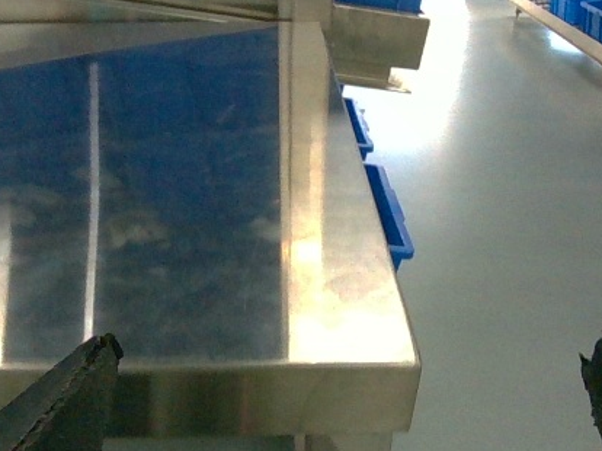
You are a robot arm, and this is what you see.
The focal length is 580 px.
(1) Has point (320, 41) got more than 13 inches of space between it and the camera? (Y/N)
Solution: Y
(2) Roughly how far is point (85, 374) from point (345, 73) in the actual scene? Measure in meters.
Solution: 0.743 meters
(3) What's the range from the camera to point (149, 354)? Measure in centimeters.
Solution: 23.0 centimeters
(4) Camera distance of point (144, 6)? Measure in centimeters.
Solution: 71.6 centimeters
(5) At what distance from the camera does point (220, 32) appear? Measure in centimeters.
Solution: 66.9 centimeters
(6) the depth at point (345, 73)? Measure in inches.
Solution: 31.1 inches
